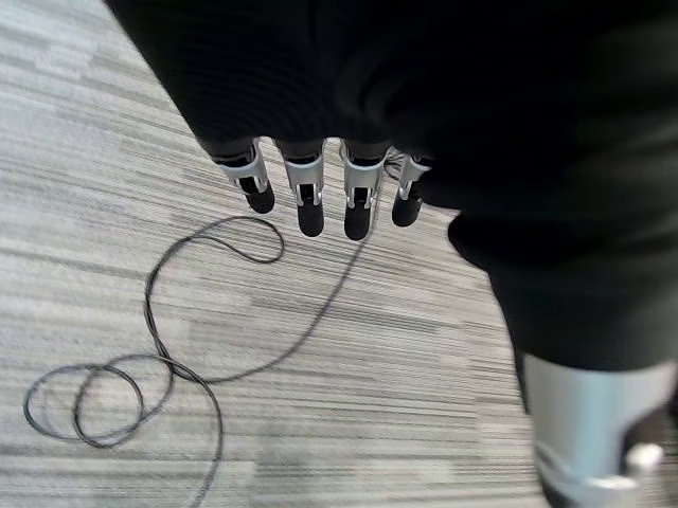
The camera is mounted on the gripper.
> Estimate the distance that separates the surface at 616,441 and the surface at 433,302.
Approximately 31.7in
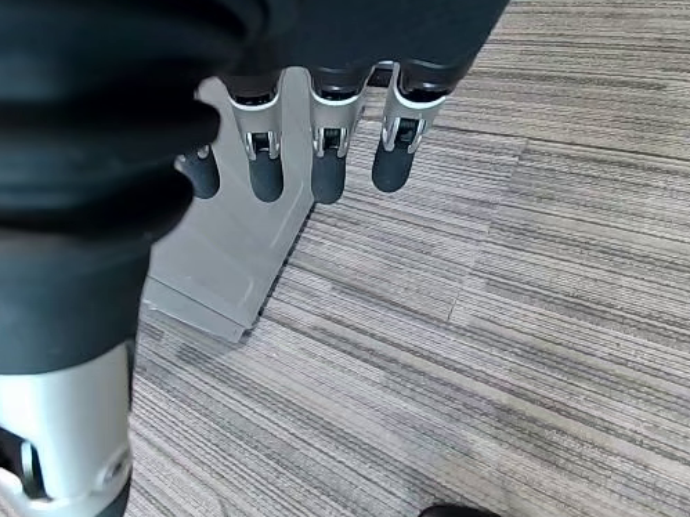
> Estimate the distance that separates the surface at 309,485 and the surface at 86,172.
Approximately 24.6in
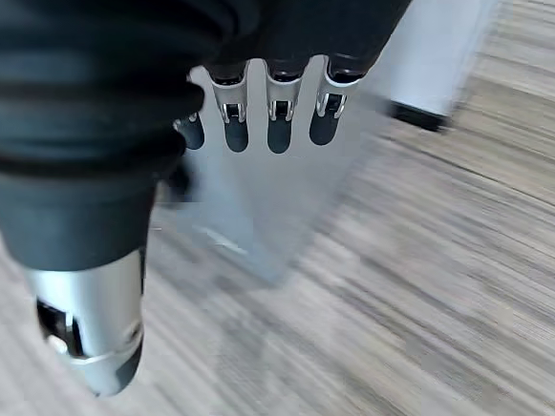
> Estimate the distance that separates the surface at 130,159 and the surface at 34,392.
Approximately 29.6in
